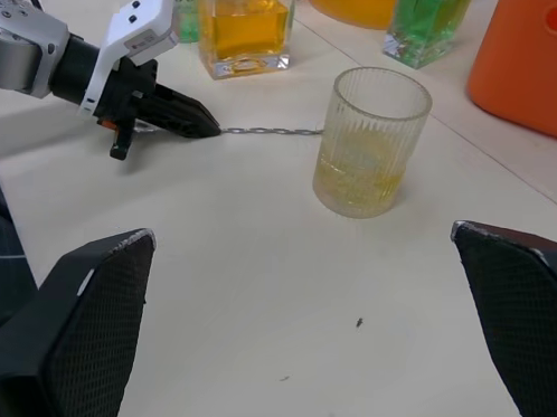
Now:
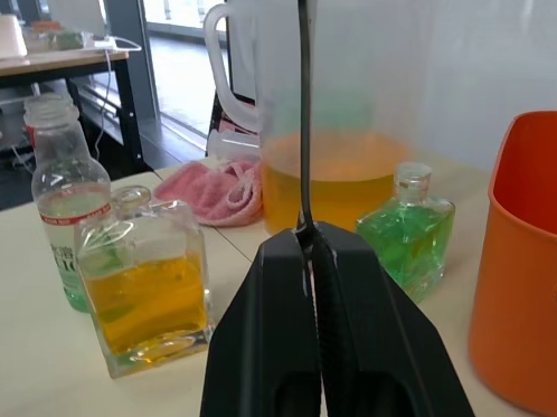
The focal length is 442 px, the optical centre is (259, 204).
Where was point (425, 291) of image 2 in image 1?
[437, 55]
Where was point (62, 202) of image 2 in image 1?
out of view
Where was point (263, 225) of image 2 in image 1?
[308, 1]
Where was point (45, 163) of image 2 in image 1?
out of view
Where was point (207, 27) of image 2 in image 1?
out of view
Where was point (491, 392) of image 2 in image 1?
[480, 107]
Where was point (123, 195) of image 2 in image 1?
out of view
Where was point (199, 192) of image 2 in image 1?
out of view
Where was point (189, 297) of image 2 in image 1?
[279, 19]
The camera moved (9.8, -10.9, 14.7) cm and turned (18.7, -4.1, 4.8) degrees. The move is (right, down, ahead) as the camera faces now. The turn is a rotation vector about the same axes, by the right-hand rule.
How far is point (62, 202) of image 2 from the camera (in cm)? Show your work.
In image 1: out of view, so can't triangulate
Depth by eye ≈ 36.1 cm
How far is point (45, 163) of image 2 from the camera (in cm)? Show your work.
In image 1: out of view, so can't triangulate
Depth by eye ≈ 35.4 cm
